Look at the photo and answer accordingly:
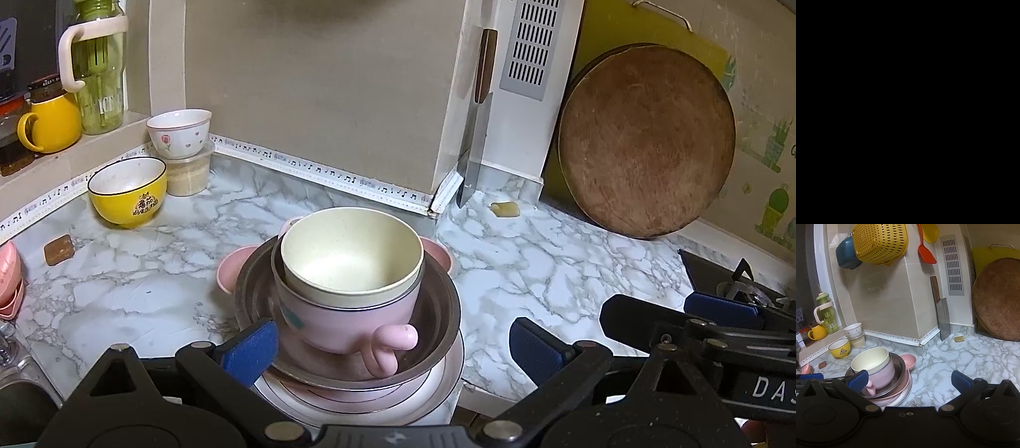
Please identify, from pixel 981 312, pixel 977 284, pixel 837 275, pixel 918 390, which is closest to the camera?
pixel 918 390

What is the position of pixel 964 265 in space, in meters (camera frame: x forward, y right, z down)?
(0.466, 0.244, -0.315)

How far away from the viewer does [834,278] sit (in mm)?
612

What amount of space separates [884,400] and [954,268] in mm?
582

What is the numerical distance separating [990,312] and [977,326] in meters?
0.160

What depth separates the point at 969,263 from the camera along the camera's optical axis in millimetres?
465

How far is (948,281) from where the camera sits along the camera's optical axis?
549 mm

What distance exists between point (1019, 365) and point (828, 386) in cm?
52.4

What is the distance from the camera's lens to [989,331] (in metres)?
0.514

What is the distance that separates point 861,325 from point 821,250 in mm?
601

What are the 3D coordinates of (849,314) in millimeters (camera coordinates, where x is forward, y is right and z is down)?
(734, -367, -135)

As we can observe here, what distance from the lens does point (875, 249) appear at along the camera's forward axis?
1.041 feet

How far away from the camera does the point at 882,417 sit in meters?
0.049

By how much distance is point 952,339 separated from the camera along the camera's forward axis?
593 mm

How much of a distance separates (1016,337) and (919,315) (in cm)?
46.8

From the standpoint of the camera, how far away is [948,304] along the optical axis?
60.3 centimetres

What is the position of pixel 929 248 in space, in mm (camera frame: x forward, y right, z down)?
(470, 93, -391)

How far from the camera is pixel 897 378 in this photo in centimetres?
32.9

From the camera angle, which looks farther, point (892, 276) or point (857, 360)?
point (892, 276)

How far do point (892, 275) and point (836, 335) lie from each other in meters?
0.501

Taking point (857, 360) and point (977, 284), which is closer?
point (857, 360)

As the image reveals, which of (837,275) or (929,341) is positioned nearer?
(929,341)

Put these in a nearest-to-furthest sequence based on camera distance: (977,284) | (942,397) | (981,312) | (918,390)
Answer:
(942,397)
(918,390)
(977,284)
(981,312)
